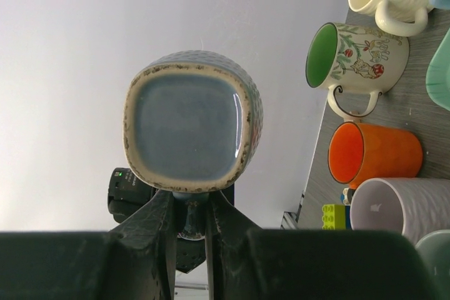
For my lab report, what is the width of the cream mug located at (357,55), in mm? 139 mm
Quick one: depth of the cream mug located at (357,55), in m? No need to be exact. 0.39 m
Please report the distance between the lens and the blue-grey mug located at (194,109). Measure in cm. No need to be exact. 9 cm
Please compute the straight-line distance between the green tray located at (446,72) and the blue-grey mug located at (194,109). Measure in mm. 393 mm
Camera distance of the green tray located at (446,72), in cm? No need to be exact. 32 cm
